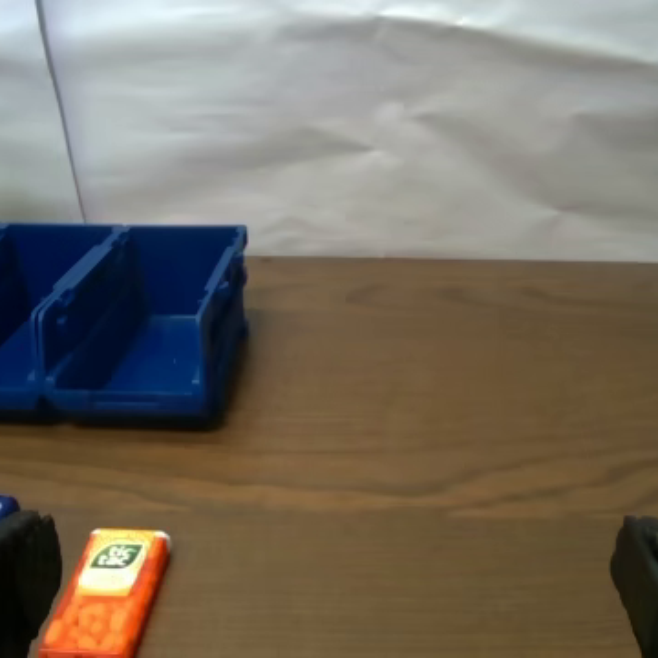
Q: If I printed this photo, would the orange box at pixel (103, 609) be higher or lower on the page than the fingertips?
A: Lower.
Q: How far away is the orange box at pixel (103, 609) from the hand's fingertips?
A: 20.5 cm.
